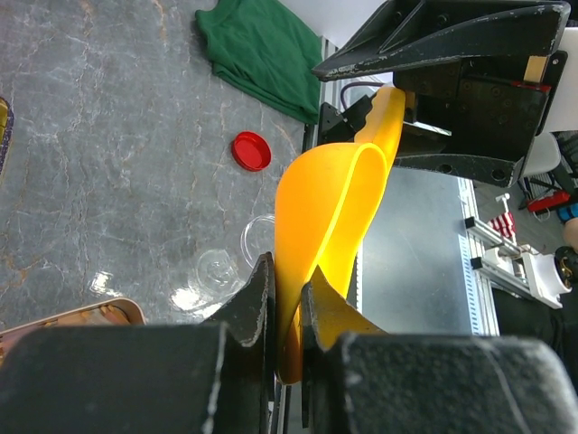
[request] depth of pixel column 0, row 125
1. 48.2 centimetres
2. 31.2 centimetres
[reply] 2
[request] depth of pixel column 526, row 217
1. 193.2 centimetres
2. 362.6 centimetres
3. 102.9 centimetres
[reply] 2
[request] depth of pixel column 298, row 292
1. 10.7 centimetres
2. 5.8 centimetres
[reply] 1
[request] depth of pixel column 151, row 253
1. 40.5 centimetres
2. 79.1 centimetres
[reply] 1
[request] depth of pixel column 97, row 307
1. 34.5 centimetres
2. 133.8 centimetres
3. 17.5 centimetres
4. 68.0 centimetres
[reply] 1
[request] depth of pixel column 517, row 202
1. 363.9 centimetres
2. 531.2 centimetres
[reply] 1
